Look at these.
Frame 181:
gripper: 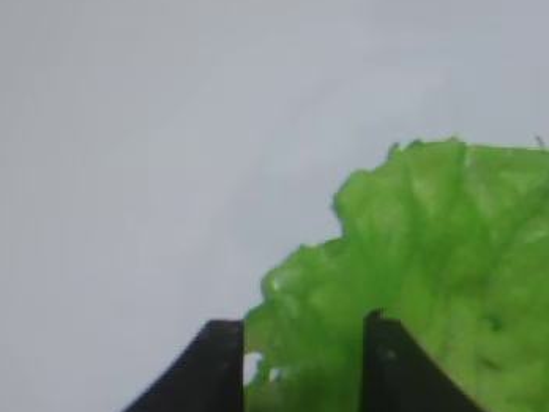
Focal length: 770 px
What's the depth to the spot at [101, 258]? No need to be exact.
Roughly 28cm.

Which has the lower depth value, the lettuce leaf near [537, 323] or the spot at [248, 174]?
The lettuce leaf near [537, 323].

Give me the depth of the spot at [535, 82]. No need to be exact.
Roughly 25cm.

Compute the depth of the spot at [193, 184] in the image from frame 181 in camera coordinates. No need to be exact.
Roughly 28cm.

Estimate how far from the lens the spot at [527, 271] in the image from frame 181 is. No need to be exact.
Roughly 15cm.

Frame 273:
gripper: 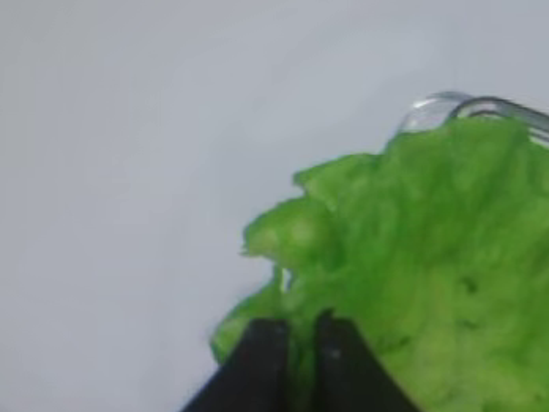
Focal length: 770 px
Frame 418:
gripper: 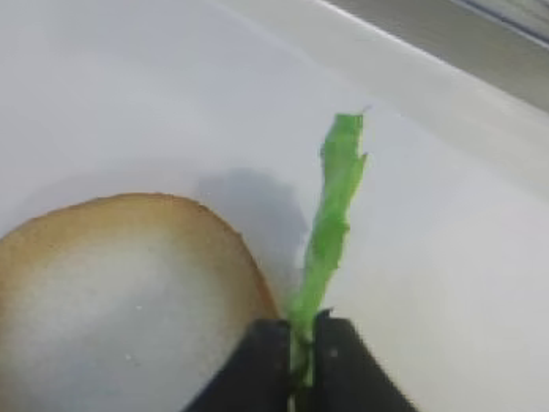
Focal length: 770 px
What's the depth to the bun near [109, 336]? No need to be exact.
Roughly 22cm.

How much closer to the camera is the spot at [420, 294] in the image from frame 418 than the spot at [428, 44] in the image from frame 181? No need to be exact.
5cm.

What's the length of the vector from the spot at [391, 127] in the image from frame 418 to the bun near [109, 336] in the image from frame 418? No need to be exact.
Roughly 11cm.

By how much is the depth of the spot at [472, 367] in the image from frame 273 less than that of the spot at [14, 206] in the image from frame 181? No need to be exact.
16cm.

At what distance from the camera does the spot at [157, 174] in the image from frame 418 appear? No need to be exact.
Roughly 24cm.

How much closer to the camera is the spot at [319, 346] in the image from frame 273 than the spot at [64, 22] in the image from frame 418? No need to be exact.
15cm.

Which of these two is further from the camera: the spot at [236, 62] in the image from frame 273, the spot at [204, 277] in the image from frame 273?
The spot at [236, 62] in the image from frame 273.

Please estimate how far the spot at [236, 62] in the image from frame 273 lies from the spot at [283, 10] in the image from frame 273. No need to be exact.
Roughly 3cm.

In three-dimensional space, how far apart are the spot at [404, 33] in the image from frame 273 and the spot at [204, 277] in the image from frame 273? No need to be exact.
Roughly 11cm.

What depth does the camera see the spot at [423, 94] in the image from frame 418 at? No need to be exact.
Roughly 24cm.

